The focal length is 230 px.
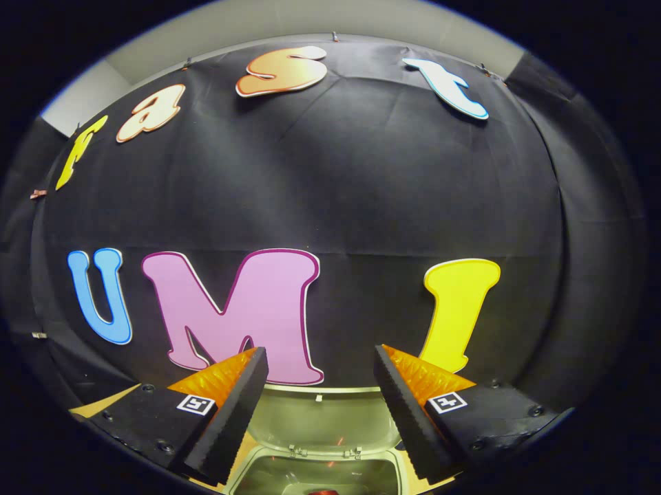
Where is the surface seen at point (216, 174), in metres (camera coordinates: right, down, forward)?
(-0.188, -0.140, 0.317)

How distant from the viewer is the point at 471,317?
321mm

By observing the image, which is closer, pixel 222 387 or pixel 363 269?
pixel 222 387

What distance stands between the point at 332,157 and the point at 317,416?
571mm

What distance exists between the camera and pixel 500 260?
1.032 feet

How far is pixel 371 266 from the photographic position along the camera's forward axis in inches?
12.58

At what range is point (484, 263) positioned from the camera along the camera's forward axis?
31.2 cm

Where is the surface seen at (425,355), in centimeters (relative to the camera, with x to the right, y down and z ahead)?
(17.6, 22.0, 33.1)

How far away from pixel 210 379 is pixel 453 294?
1.163 ft

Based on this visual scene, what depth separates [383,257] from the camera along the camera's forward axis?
12.54 inches

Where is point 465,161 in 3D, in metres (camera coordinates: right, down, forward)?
(0.239, -0.174, 0.311)

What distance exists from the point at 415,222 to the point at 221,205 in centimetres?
30.3

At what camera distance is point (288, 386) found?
33.7cm

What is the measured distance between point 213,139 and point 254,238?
0.755 feet

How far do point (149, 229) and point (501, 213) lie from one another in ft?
2.152

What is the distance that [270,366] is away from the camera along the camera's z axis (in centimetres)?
33.3

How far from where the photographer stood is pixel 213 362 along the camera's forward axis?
1.100ft

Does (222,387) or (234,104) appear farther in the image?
(234,104)

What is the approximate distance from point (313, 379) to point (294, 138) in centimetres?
47.4

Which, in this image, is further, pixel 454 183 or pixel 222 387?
pixel 454 183

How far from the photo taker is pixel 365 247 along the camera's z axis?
1.044ft
